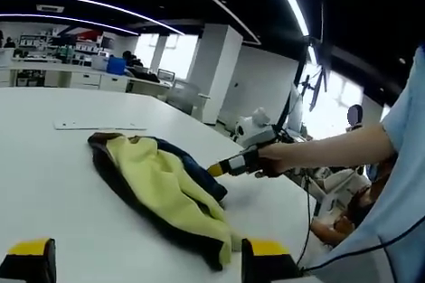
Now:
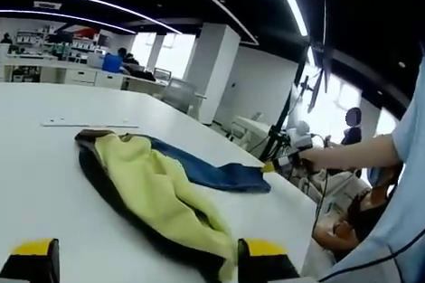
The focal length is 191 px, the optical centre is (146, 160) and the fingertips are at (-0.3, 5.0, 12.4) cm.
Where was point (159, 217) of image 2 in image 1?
[166, 209]
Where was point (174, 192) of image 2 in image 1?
[179, 187]
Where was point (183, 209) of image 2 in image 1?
[187, 201]
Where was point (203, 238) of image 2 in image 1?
[204, 225]
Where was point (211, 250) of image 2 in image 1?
[211, 235]
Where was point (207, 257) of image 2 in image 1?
[208, 242]
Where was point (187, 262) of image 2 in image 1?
[192, 248]
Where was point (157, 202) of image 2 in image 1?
[165, 196]
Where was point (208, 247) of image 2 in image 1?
[209, 232]
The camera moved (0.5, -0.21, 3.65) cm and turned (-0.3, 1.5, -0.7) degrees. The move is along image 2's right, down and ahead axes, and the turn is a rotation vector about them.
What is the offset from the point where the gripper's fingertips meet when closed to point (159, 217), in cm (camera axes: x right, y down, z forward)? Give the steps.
In image 1: (166, 209)
Lens distortion: small
With the camera's turn undone = (166, 209) rotated by (0.3, -1.5, 0.7) degrees = (160, 208)
Shift in y = 208 - 217 = -9 px, too small to triangulate
Depth ≈ 22.1 cm
Right of the camera = (x - centre x) · depth / focal length = (159 - 146) · 22.1 / 191 = 1.5 cm
Down from the camera = (y - centre y) · depth / focal length = (217 - 160) · 22.1 / 191 = 6.6 cm
From the fingertips = (right, down, depth) - fingertips = (1.5, 6.6, 22.1) - (-0.3, 5.0, 12.4) = (1.8, 1.6, 9.7) cm
Is that point where the fingertips would close? no
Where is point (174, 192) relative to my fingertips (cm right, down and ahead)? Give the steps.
In image 1: (179, 187)
Lens distortion: small
With the camera's turn undone = (179, 187) rotated by (0.3, -1.5, 0.7) degrees = (174, 186)
Shift in y = 186 - 192 = -6 px, too small to triangulate
Depth ≈ 25.6 cm
Right of the camera = (x - centre x) · depth / focal length = (174 - 146) · 25.6 / 191 = 3.8 cm
Down from the camera = (y - centre y) · depth / focal length = (192 - 160) · 25.6 / 191 = 4.3 cm
From the fingertips = (right, down, depth) - fingertips = (3.8, 4.3, 25.6) - (-0.3, 5.0, 12.4) = (4.1, -0.7, 13.2) cm
Is that point where the fingertips would close? no
